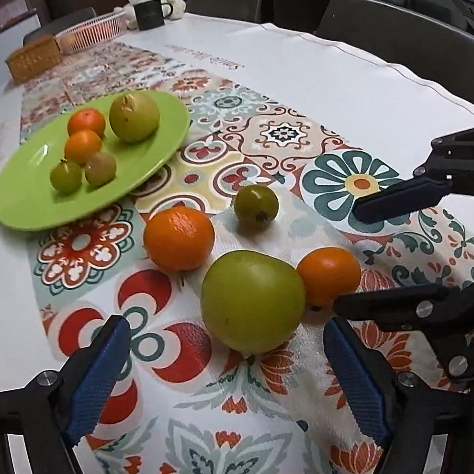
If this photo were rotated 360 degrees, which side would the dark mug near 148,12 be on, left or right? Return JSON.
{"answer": "left"}

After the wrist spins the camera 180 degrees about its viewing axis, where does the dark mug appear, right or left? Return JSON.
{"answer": "right"}

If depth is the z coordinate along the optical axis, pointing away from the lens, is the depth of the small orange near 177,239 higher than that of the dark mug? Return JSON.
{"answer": "no"}

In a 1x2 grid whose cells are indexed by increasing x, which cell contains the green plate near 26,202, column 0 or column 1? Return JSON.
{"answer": "column 0"}

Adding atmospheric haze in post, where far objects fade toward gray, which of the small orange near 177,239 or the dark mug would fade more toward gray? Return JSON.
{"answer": "the dark mug"}

